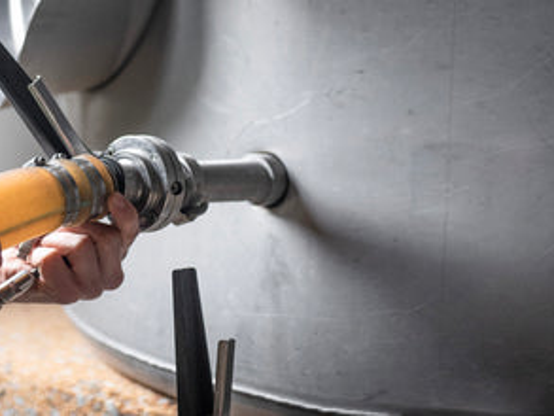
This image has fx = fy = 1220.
I need the length of the chrome fitting near [190, 180].
Answer:
About 6.1 inches.
Depth reading at the black rod near [14, 86]?
Answer:
Estimated at 40.4 inches.
Now find how far the black rod near [14, 86] is from the chrome fitting near [190, 180].
Answer:
About 7.0 inches, straight-line.
